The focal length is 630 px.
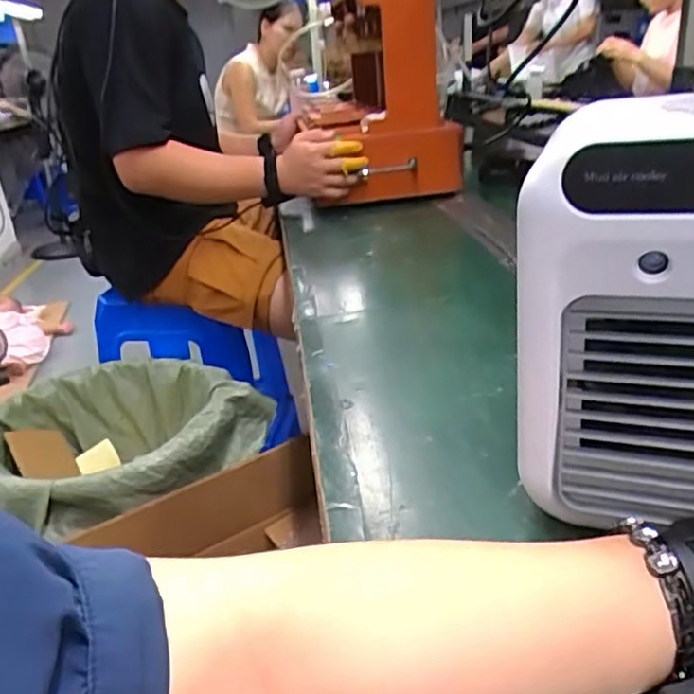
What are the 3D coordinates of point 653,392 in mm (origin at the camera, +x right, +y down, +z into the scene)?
(148, 22, 301)

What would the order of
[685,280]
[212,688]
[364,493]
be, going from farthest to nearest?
[364,493]
[685,280]
[212,688]

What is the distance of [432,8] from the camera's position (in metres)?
1.076

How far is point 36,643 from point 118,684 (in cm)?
2.9

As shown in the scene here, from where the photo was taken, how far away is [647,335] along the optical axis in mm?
293

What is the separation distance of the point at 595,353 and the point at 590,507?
8.3 cm

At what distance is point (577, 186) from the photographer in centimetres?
26.7

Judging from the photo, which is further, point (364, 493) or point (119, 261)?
point (119, 261)

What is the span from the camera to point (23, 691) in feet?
0.489

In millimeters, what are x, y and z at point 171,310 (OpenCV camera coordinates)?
(-367, -78, 1330)

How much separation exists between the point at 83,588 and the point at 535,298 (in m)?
0.226

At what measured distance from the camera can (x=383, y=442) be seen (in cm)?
45.5

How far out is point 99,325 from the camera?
142.9 centimetres

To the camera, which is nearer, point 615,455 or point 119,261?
point 615,455

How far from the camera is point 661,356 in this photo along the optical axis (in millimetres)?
295

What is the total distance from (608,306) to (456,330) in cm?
32.9

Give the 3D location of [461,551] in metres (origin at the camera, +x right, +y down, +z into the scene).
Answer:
(0.046, 0.082, 0.252)

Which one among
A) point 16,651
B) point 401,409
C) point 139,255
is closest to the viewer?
point 16,651

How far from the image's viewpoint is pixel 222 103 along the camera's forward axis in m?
2.696

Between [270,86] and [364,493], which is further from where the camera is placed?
[270,86]

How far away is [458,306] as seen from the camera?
0.672 m

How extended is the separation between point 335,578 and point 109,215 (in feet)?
3.872

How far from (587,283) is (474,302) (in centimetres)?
38.4
